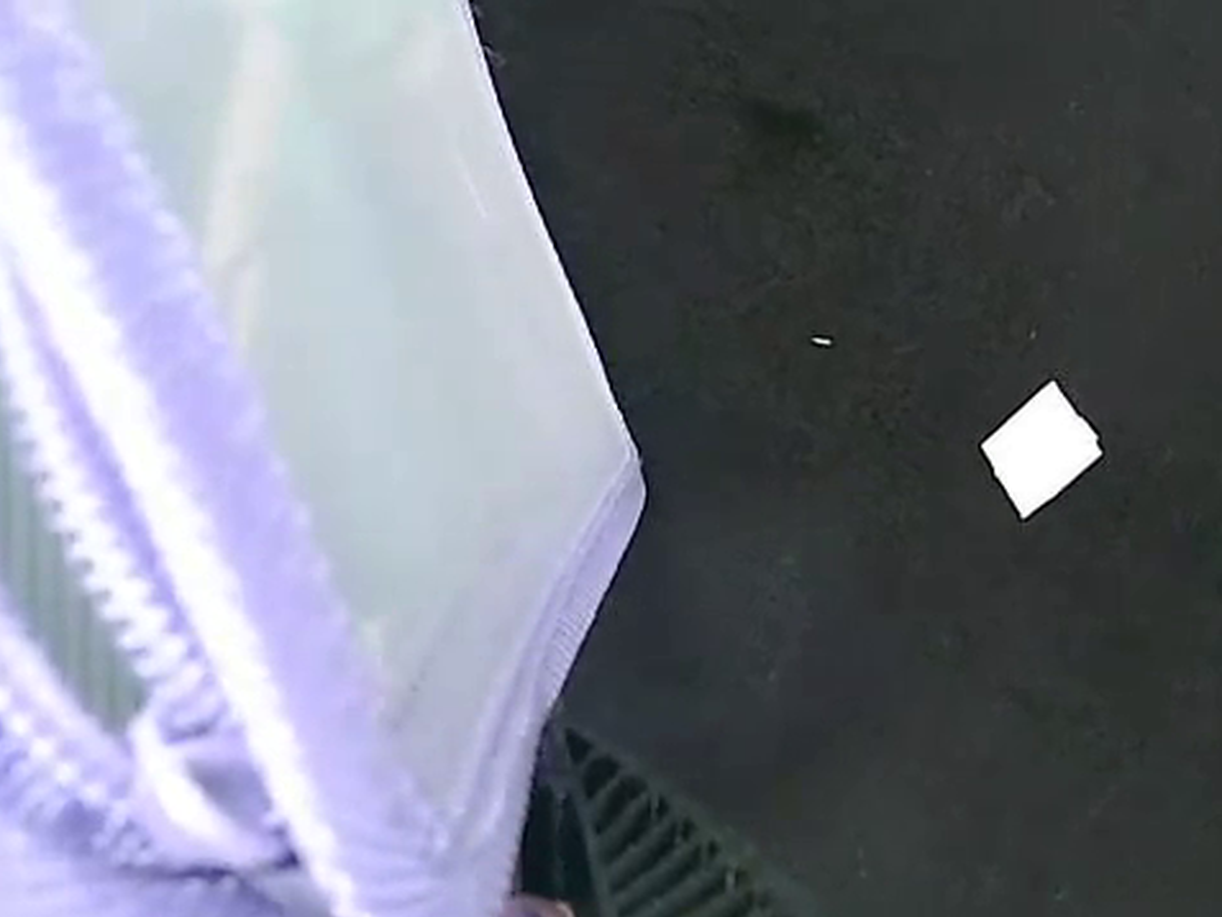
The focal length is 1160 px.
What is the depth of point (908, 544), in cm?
27.4
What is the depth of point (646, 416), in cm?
26.5
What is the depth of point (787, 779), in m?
0.282
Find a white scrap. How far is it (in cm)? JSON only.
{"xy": [1038, 449], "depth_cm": 27.3}
